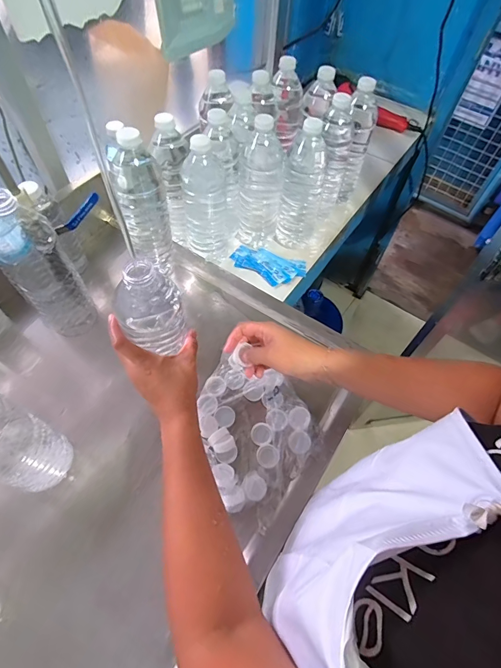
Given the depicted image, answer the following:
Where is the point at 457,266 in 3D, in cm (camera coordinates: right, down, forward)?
(111.0, -36.4, 193.0)

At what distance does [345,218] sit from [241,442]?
574mm

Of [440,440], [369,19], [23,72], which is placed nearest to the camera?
[440,440]

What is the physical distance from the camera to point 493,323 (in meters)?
1.73

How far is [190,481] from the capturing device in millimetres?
370

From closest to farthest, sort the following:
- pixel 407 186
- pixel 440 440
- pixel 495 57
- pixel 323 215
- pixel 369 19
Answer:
pixel 440 440 → pixel 323 215 → pixel 369 19 → pixel 407 186 → pixel 495 57

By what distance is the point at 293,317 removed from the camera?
0.63 meters

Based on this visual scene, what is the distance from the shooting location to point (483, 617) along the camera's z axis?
172 millimetres

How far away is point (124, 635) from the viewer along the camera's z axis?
0.44 m

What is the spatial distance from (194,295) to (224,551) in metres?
0.42

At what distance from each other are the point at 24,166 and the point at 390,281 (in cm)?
168.6

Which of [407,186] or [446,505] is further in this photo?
[407,186]

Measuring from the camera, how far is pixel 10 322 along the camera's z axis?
2.002 feet

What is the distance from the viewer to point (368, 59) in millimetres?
1057

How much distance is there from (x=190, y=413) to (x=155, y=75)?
2.331 feet

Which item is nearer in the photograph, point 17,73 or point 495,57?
point 17,73

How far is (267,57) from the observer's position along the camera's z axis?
3.343 ft

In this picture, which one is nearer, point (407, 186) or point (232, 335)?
point (232, 335)

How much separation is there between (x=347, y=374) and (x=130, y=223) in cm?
41.1

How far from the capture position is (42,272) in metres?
0.55

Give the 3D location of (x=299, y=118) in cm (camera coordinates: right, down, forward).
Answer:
(10.4, -46.2, 76.6)

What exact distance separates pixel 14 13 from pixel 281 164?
42.9 centimetres

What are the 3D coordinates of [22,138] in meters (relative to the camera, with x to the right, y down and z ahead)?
(-0.375, -0.322, 0.585)
